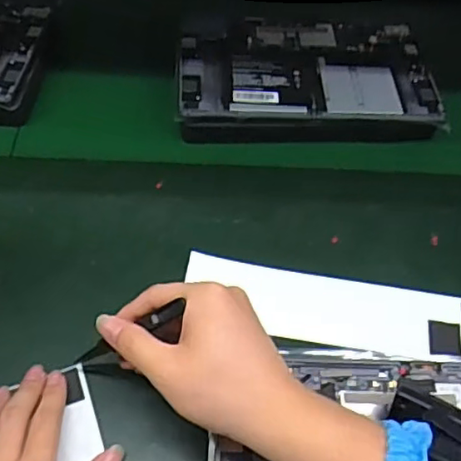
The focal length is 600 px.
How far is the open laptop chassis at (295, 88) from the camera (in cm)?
60.1
